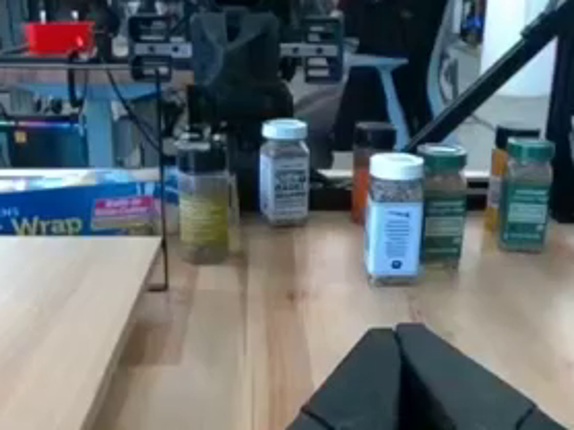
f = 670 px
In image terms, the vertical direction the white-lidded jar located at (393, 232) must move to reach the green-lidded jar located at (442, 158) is up.
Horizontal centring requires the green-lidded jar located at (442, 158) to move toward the left.
